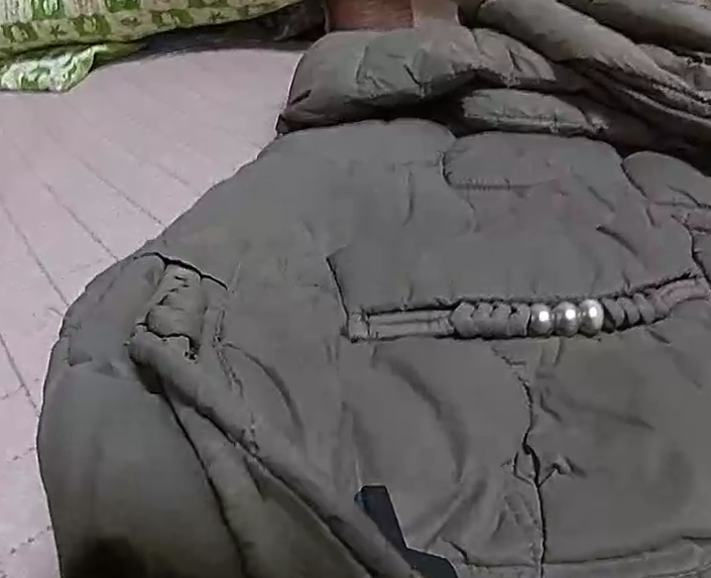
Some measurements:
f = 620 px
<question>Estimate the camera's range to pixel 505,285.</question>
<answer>0.200 meters</answer>
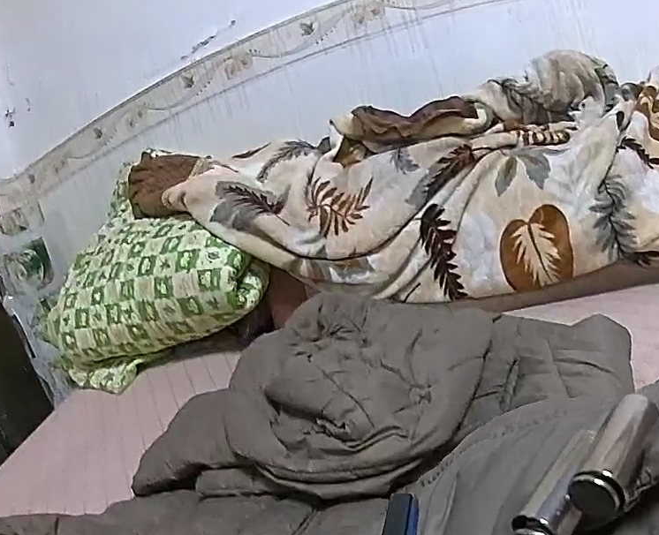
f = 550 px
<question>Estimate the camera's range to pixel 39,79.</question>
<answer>1.315 meters</answer>
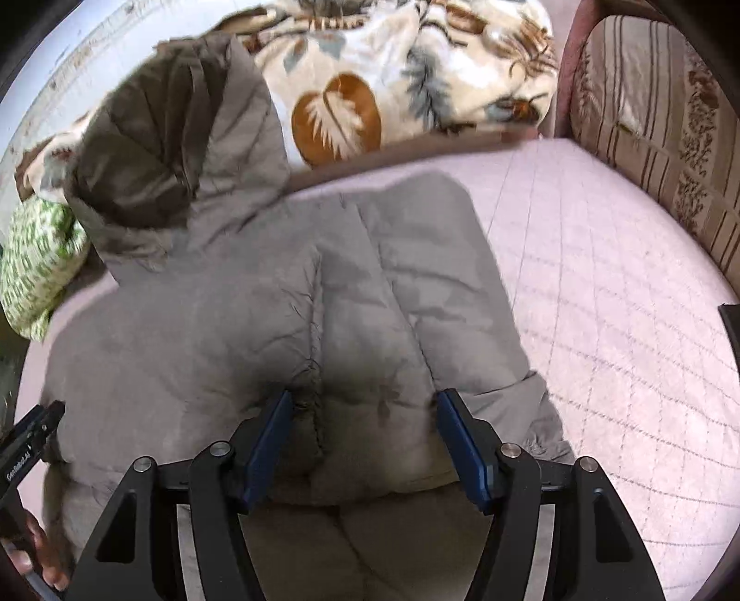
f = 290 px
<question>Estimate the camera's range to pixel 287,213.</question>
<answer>0.233 meters</answer>
